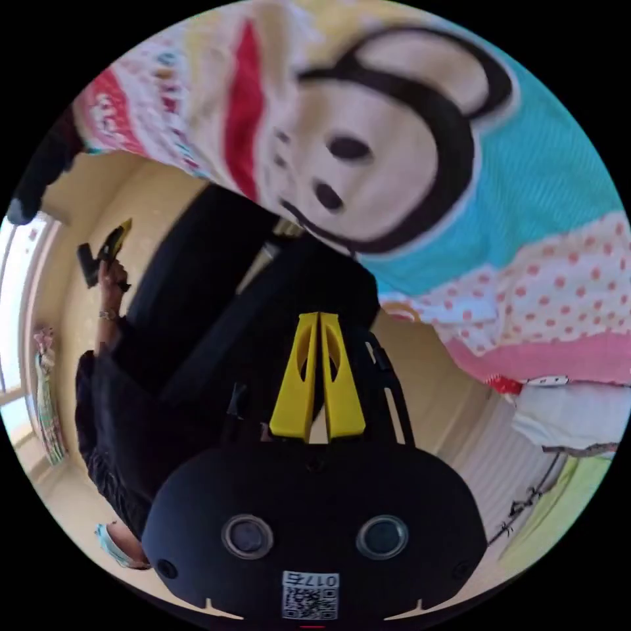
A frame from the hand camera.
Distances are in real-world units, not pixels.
distance from the spot at pixel (292, 413) to the spot at pixel (351, 405) is roughly 0.9 in
distance from the spot at pixel (351, 419) to the spot at pixel (346, 478) is roughly 0.9 in
distance from the spot at pixel (413, 453) to the spot at pixel (288, 388) is roughly 2.1 in
From the lens, the spot at pixel (288, 388) is about 2.9 in away.
From the lens, the spot at pixel (292, 413) is about 2.6 in away.
The spot at pixel (351, 419) has a depth from the camera of 2.5 in.
